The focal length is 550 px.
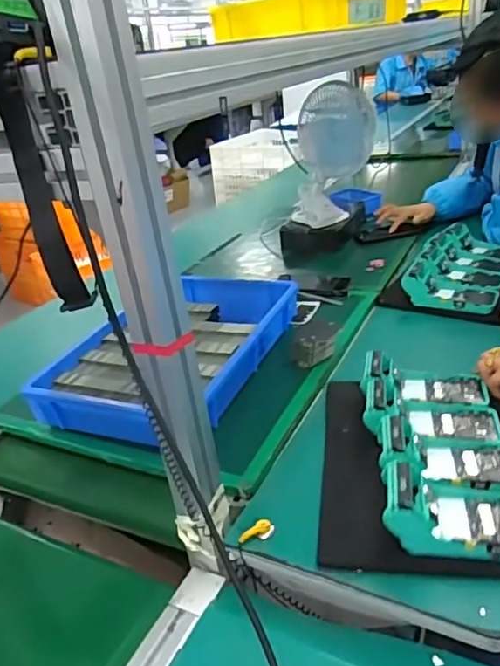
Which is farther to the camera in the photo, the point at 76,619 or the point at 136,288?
the point at 76,619

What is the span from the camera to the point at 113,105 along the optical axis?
15.36 inches

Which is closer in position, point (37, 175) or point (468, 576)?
point (37, 175)

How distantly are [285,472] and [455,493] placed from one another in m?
0.210

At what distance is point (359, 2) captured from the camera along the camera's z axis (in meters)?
1.087

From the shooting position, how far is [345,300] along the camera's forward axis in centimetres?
109.3

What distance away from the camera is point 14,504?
91.1 centimetres

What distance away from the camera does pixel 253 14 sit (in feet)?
3.505

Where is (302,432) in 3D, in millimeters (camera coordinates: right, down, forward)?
(75, 142, 777)

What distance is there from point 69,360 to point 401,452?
0.550 metres

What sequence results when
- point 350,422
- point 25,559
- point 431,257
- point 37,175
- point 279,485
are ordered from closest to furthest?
point 37,175 < point 279,485 < point 350,422 < point 25,559 < point 431,257

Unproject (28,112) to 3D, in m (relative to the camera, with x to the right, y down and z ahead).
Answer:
(-0.169, -0.169, 0.422)

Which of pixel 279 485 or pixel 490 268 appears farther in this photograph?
pixel 490 268

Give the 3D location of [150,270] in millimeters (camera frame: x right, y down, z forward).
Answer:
(-83, -52, 456)

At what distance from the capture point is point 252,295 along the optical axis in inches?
42.50

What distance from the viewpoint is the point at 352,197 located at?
1.663 m

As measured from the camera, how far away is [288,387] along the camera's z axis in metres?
0.873

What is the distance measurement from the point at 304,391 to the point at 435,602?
37.4cm

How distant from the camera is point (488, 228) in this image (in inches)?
50.47

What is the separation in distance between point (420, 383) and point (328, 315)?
278mm

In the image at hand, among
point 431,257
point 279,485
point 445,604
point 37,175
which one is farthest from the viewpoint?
point 431,257

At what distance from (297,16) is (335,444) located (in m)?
0.797

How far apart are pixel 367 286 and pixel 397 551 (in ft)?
2.209
